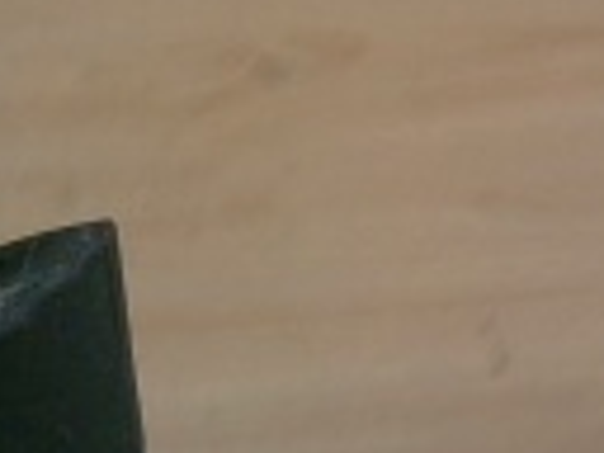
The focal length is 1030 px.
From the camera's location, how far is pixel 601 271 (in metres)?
0.197

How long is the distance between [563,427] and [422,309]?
35 mm

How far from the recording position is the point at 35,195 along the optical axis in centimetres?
21.7

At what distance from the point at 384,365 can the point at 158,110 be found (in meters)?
0.080

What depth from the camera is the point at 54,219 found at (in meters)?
0.213

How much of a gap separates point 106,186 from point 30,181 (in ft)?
0.048

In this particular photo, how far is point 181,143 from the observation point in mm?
224

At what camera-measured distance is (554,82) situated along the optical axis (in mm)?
232

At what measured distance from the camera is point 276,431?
0.589 feet

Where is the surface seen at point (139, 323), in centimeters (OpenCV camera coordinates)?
(-2.8, 1.7, 19.6)

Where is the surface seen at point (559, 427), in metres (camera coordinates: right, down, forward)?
(0.045, 0.035, 0.176)

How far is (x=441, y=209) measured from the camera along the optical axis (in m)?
0.209

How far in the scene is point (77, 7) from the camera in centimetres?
25.4

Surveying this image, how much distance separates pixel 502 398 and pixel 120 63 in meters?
0.117

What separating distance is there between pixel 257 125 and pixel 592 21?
8.7 centimetres

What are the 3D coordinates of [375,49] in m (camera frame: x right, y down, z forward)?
(0.018, -0.041, 0.241)

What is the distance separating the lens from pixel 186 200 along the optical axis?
0.214m
